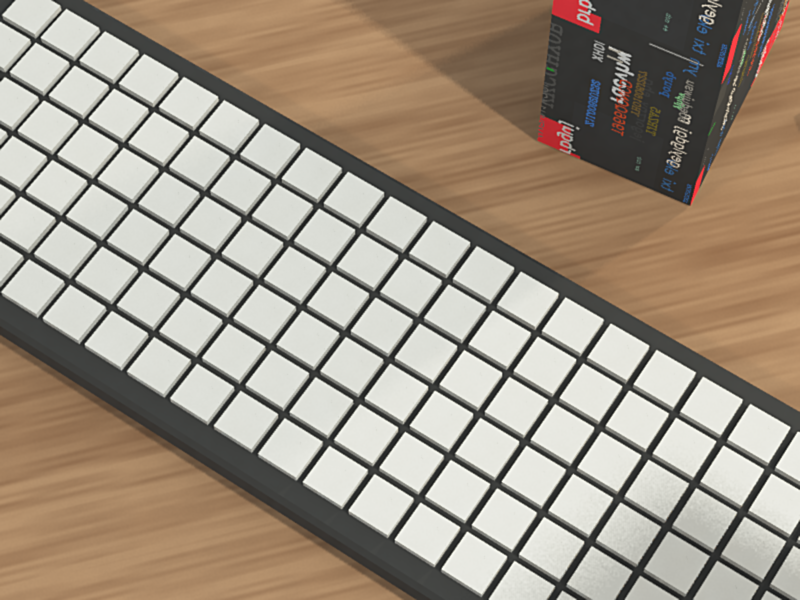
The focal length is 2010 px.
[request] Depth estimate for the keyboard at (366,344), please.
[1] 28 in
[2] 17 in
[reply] 1
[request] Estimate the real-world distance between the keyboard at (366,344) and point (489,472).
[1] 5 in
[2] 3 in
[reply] 2
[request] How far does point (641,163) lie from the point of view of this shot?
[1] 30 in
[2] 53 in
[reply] 1
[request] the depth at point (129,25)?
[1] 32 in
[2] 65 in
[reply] 1
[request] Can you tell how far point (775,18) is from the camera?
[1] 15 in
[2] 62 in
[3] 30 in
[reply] 3
